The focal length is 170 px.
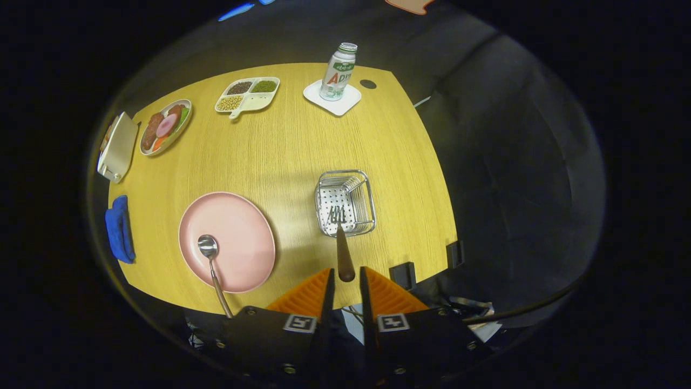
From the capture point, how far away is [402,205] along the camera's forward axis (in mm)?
380

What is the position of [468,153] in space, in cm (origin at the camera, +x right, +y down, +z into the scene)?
(46.0, -19.8, 54.0)

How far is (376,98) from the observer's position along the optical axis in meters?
0.450

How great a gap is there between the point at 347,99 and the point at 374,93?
0.395 ft

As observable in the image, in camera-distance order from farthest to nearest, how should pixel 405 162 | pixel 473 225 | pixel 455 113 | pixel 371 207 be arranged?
pixel 473 225
pixel 455 113
pixel 405 162
pixel 371 207

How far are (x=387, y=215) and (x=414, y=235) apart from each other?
8.9cm

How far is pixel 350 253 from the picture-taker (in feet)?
1.060

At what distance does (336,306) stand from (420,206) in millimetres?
322

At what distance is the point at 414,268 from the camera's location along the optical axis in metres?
0.354

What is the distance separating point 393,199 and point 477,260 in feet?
2.259

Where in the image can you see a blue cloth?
[120,228]

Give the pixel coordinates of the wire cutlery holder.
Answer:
(367, 202)

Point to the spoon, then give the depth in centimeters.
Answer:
(211,265), 21.8 centimeters

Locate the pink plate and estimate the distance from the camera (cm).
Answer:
(237, 237), 25.7 cm

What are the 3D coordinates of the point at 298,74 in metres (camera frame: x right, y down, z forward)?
(-0.164, -0.448, 0.393)

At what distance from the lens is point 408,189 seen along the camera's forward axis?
0.396 meters

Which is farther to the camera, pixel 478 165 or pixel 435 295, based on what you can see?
pixel 435 295

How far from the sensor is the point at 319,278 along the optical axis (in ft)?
0.380

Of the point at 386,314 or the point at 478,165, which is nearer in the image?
the point at 386,314

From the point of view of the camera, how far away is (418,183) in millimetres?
408

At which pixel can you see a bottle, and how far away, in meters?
(338, 71), 0.281 meters

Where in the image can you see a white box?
(116,147)

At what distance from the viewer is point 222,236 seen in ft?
0.810
